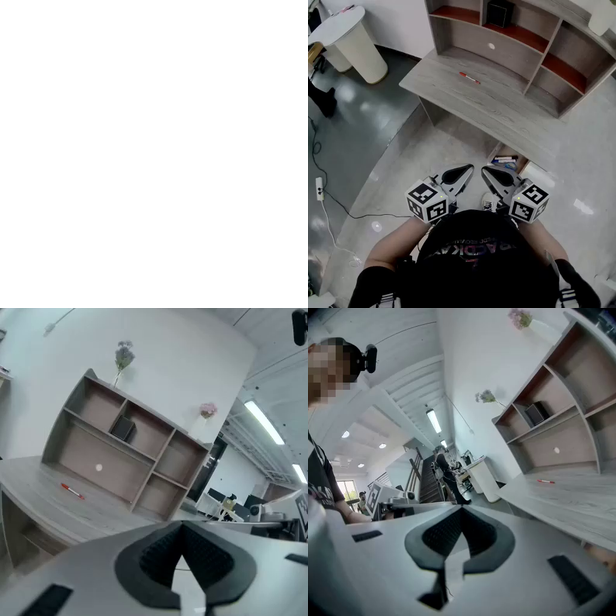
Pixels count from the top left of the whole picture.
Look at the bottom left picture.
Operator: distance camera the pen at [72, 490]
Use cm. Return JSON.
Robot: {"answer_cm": 38.7}
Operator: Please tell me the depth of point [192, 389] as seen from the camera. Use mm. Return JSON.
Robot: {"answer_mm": 534}
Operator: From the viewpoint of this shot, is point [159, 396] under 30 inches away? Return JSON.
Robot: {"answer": true}
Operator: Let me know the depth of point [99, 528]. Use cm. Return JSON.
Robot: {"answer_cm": 30.1}
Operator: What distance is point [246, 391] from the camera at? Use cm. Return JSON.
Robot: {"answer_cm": 108.9}
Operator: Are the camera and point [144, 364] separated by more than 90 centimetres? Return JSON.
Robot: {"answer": false}
